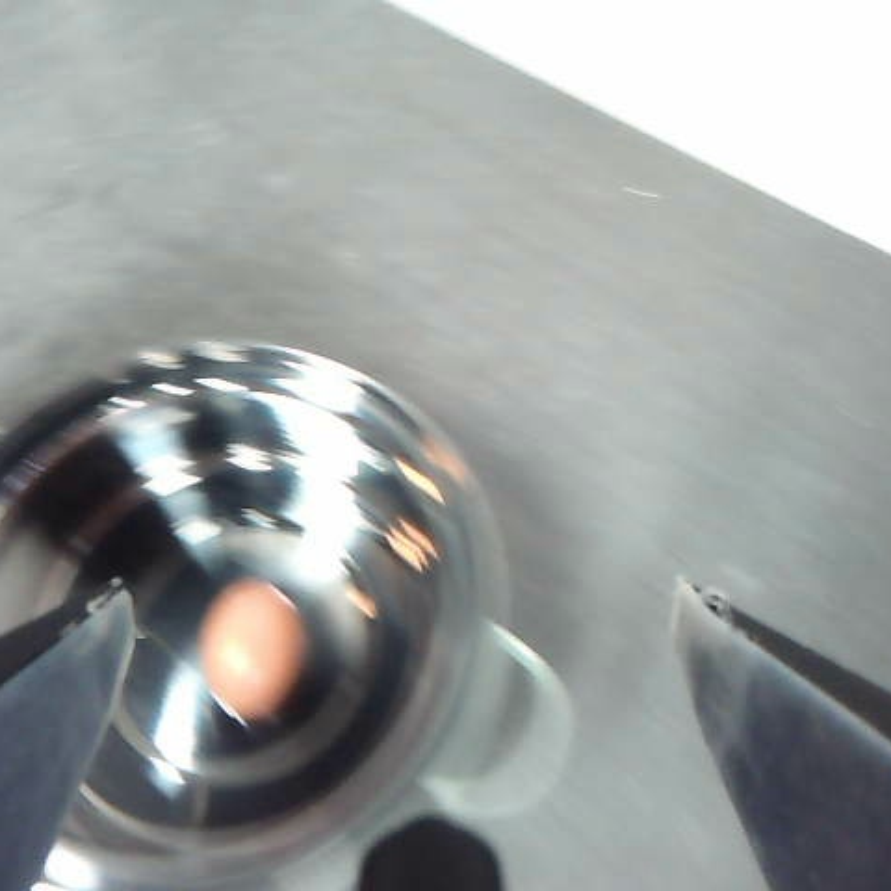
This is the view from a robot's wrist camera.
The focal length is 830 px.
The egg lies ahead of the gripper tips, along the gripper axis, by 25.9 centimetres.
Relative to the gripper, the egg is on the left.
